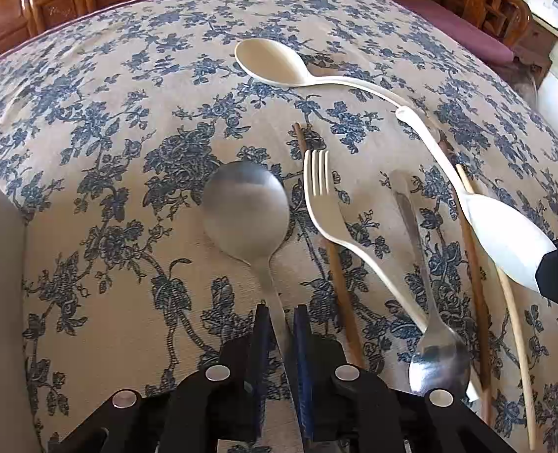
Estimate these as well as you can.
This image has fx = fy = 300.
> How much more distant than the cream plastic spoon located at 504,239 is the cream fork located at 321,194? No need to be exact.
76mm
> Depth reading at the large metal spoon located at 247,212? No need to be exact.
150mm
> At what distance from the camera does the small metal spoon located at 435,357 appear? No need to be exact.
110mm
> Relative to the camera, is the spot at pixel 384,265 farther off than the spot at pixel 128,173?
no
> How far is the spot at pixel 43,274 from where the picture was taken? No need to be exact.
131mm
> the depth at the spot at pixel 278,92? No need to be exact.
221mm
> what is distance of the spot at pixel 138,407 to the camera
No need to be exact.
62mm
